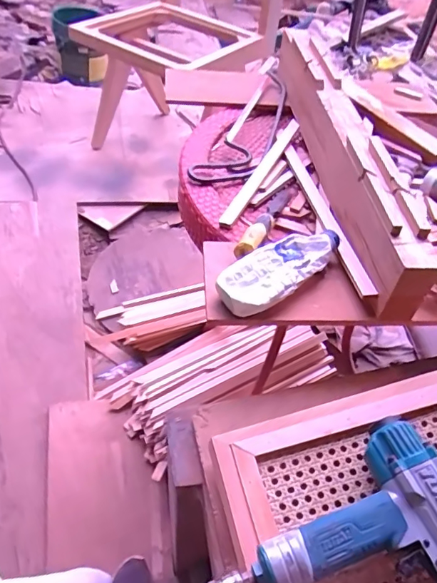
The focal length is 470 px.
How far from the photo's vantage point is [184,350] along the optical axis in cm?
138.4

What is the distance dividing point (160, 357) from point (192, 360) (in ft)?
0.435

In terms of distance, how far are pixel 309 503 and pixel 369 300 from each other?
0.266 metres

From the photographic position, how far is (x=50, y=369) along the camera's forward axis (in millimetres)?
1384

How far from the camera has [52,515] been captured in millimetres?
1167

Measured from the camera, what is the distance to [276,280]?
2.028ft

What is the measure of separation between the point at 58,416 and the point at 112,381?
0.180 meters

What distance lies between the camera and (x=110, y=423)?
1303mm

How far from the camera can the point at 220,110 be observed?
1023 mm

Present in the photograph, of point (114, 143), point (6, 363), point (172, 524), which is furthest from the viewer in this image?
point (114, 143)

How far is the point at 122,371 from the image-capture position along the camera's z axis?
4.639 feet

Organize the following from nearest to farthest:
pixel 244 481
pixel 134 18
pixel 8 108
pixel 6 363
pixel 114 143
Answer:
pixel 244 481 → pixel 6 363 → pixel 134 18 → pixel 114 143 → pixel 8 108

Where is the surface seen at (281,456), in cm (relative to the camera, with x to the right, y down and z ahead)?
(7.0, 18.3, 52.6)

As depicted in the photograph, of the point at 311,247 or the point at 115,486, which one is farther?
the point at 115,486

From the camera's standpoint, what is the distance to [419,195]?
88.9 cm

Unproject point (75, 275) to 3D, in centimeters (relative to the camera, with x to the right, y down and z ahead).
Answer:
(-47.1, -5.2, 156.8)

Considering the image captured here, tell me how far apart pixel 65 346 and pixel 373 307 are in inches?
41.38

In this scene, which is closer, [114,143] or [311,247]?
[311,247]

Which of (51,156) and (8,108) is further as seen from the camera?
(8,108)

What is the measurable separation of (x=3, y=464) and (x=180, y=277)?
743 millimetres

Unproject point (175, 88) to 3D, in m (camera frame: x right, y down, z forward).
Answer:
(-0.105, -0.498, 1.168)

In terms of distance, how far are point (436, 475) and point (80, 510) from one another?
98.7 centimetres

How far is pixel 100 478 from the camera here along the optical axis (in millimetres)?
1234
